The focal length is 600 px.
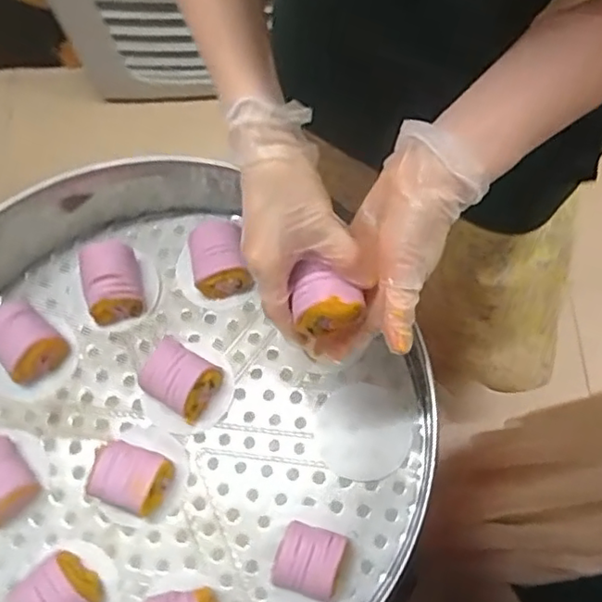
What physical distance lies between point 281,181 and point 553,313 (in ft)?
2.132

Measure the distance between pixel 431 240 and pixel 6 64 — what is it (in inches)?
53.89

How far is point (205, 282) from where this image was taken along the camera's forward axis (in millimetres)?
630

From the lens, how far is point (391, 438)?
58.0 cm

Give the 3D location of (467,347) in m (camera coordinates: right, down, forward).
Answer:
(0.260, 0.078, 0.911)

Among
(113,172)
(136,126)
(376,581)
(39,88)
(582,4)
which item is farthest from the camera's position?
(136,126)

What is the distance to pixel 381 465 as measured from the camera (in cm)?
57.1

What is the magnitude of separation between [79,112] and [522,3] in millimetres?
1409

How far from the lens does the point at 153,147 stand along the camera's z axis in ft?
5.810

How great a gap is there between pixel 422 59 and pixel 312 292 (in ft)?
0.712

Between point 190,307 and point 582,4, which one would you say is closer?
point 582,4

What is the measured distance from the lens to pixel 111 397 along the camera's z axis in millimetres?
620

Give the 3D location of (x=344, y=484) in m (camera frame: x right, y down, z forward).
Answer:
(0.043, 0.184, 0.566)

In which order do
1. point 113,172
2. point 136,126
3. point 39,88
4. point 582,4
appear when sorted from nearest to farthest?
point 582,4
point 113,172
point 39,88
point 136,126

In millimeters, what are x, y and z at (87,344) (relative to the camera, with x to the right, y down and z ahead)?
(-223, 52, 642)

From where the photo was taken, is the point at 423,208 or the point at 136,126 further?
the point at 136,126

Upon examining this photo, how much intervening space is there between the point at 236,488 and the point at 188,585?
0.100 metres

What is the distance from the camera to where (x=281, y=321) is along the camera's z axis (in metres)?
0.444

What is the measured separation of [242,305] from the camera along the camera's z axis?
25.45 inches

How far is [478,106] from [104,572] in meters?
0.507

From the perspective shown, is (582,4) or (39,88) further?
(39,88)

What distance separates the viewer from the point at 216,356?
0.632 metres

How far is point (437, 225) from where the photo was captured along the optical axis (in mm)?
391
